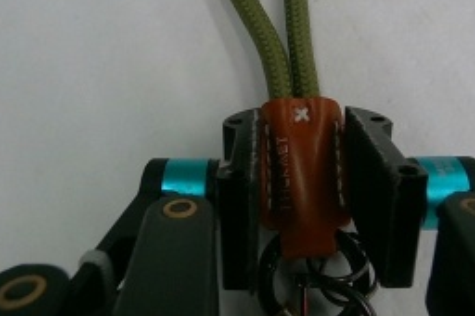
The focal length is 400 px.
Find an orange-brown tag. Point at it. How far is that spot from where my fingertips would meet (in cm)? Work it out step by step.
Where the fingertips would meet: pixel (293, 151), depth ≈ 11.2 cm
Orange-brown tag: pixel (301, 155), depth ≈ 8.9 cm
Forward = object depth − fingertip depth = 8.9 − 11.2 = -2.3 cm
Right of the fingertips ≈ 0.0 cm
Down from the fingertips ≈ 0.0 cm
Straight-line distance = √(forward² + right² + down²) = √((-2.3)² + 0.0² + 0.0²) = 2.3 cm
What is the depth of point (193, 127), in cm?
11.4
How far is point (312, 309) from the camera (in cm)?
9.0
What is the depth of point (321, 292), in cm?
8.7
